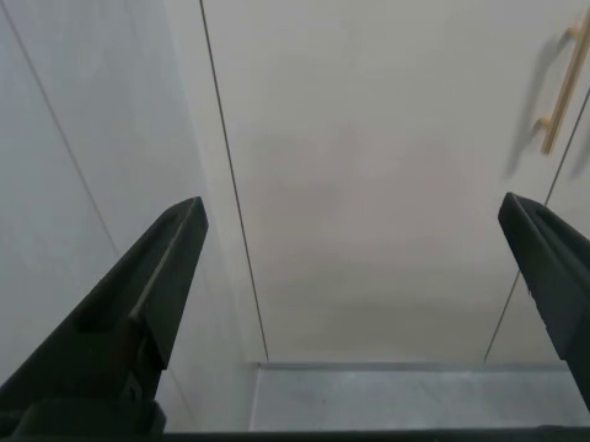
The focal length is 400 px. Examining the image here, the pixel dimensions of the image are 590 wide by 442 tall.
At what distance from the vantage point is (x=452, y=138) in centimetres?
42.2

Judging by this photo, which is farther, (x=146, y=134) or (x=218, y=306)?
(x=218, y=306)

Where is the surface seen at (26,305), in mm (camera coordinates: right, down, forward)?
(-139, 44, 216)

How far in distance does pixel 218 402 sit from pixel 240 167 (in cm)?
32.2

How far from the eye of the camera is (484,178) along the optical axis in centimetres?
45.0

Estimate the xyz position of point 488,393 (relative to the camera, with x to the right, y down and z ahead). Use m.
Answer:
(0.396, 0.353, 0.772)

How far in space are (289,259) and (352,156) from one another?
179 mm

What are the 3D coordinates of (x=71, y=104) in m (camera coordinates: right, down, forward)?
(-0.131, -0.069, 0.245)

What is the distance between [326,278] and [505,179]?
0.269m

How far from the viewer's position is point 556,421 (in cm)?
72.2

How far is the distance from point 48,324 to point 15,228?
0.060 meters

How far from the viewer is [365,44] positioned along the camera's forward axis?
37.2cm

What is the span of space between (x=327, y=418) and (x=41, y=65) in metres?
0.736

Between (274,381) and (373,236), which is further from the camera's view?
(274,381)

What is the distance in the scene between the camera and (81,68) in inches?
9.94

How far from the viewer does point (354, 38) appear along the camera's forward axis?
370 mm

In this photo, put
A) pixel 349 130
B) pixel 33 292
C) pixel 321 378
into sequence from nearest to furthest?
pixel 33 292 < pixel 349 130 < pixel 321 378

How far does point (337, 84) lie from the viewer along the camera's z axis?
397mm

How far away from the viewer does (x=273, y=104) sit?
41.4cm

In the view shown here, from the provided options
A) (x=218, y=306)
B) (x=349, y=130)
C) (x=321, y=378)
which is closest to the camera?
(x=349, y=130)

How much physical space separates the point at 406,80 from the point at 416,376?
2.092 ft

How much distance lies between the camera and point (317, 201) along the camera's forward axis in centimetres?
48.7

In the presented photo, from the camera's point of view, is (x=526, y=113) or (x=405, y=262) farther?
(x=405, y=262)
